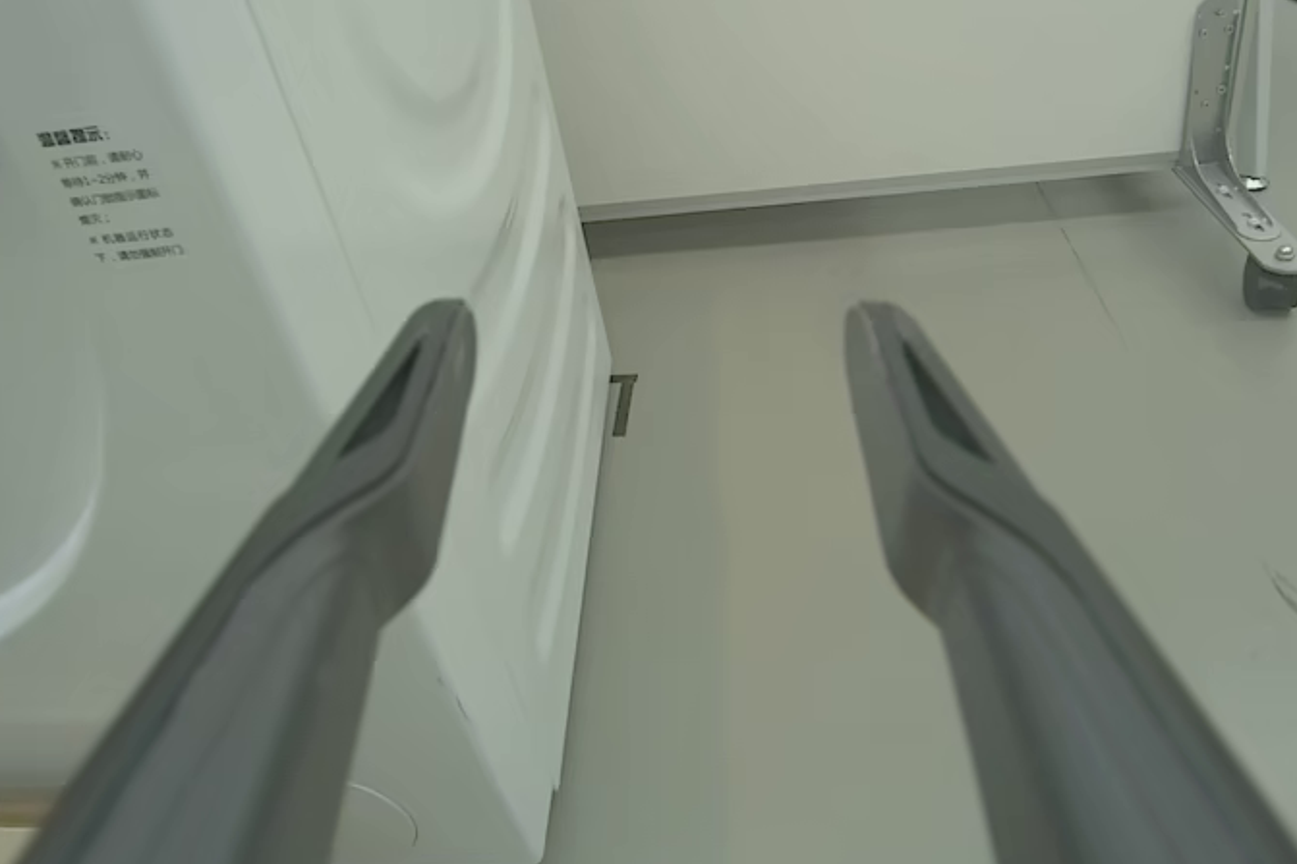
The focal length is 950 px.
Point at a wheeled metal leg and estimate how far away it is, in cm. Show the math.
Pixel: (1280, 259)
Opposite edges: (1193, 36), (1272, 311)
Size in the image = sqrt((1272 - 1193)**2 + (311 - 36)**2) = 286 px
True size ~ 26.3 cm
Depth = focal length * true size / size in the image = 950 * 26.3 / 286 = 87.4 cm
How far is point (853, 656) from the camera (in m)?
0.632
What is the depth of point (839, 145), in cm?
95.0
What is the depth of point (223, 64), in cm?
28.6
